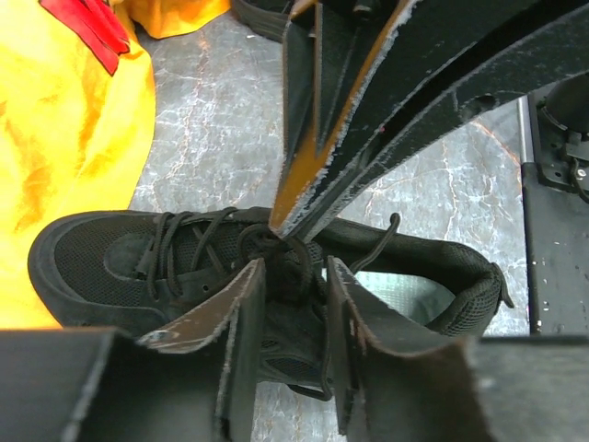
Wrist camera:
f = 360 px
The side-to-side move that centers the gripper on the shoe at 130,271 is 9 centimetres to the left.
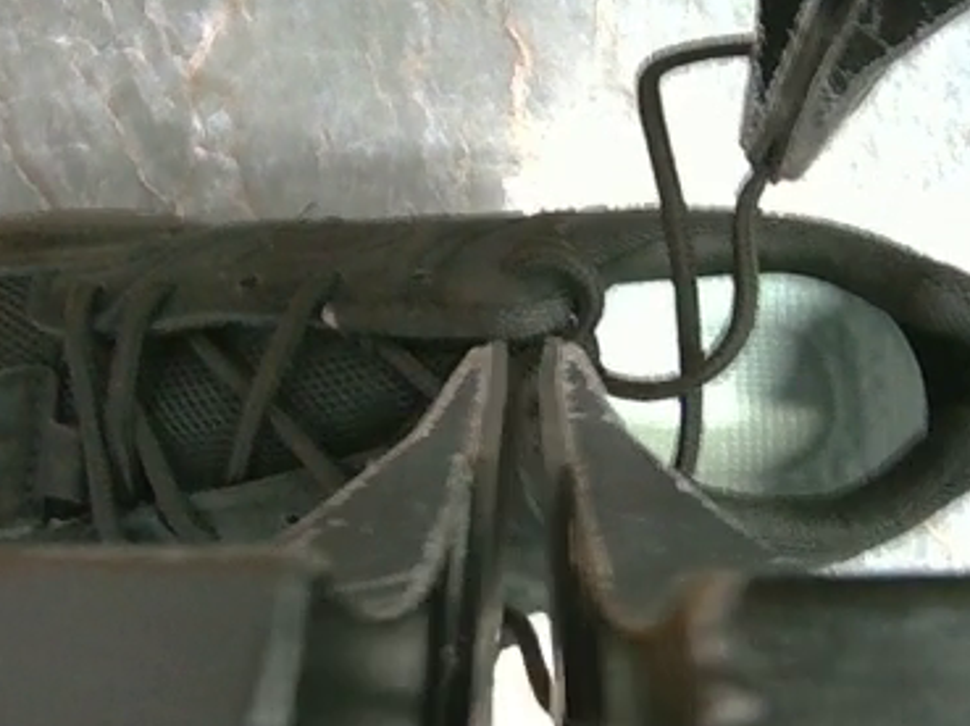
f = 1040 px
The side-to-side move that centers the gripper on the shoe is 8 centimetres to the left.
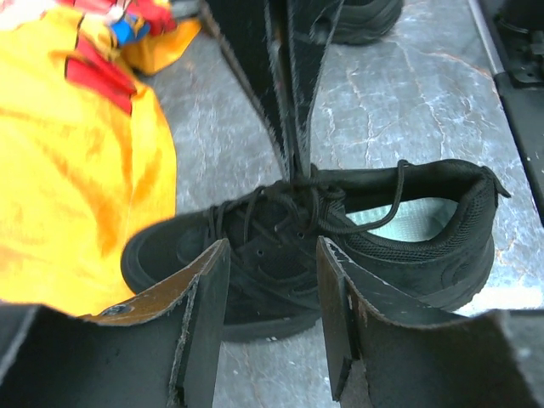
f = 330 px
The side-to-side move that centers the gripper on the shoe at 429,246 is 9 centimetres to the right.
